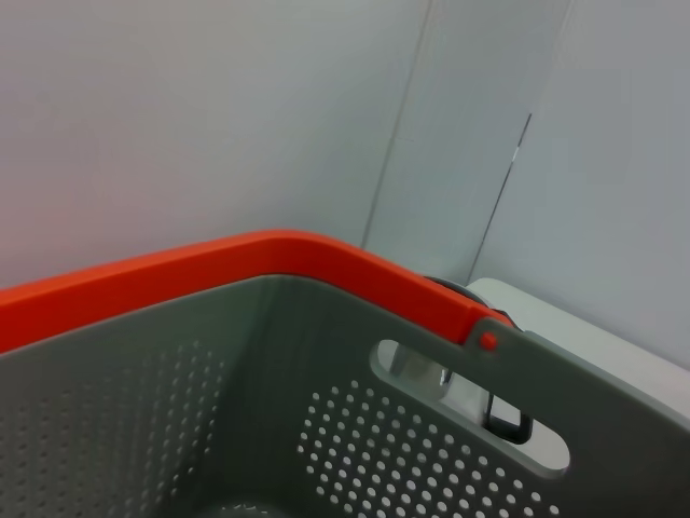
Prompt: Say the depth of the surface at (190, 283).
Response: 12.6 inches

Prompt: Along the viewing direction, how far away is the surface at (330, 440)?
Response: 15.6 inches

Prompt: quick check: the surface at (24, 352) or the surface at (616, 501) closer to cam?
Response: The surface at (24, 352)

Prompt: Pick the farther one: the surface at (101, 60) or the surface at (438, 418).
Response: The surface at (438, 418)

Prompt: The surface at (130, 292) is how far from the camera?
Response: 11.5 inches

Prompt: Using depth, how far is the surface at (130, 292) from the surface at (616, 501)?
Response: 9.5 inches

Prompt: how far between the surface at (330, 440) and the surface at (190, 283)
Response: 5.5 inches

